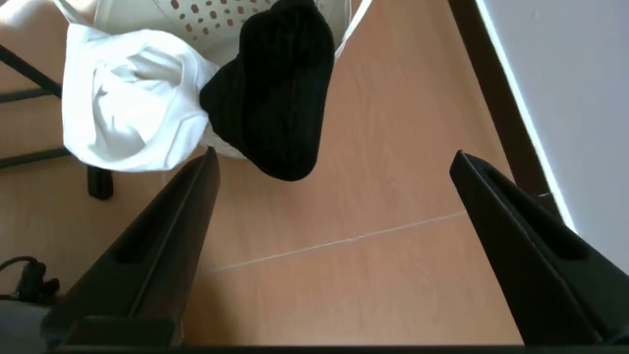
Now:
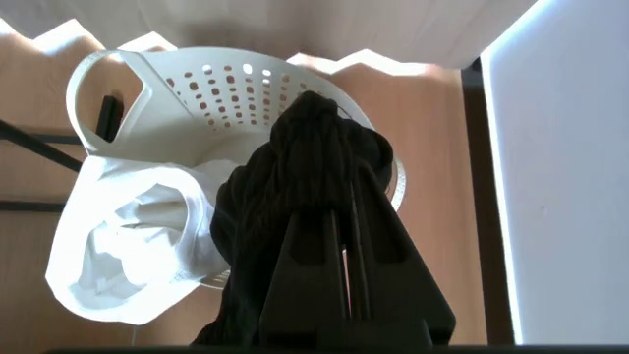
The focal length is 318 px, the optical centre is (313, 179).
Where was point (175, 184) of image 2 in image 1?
[164, 47]
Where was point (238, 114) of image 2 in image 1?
[211, 14]
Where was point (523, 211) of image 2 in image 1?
[516, 33]
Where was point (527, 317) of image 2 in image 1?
[545, 131]
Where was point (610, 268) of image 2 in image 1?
[614, 29]
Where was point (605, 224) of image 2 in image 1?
out of view
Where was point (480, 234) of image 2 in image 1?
[481, 81]
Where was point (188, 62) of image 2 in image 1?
out of view
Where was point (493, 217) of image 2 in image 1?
[490, 58]
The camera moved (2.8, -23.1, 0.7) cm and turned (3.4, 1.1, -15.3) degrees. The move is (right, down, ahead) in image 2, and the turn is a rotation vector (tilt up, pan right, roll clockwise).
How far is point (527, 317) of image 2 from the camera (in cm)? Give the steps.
Match in image 1: (545, 131)
Lens distortion: small
Corrected for the turn = (545, 131) rotated by (-3.4, -1.1, 15.3) degrees = (537, 211)
Parallax in y = 211 - 317 = -106 px
Pixels from centre = 211 - 179 = 32 px
Depth = (focal length * move down - pixels from centre * move ahead) / parallax = (318 * (-23.1) - 32 * 0.7) / (-106) = (-7345.8 - 22.4) / (-106) = -7368.2 / (-106) = 69.5 cm
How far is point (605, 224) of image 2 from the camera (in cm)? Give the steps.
Match in image 1: out of view, so can't triangulate
Depth: about 54.2 cm
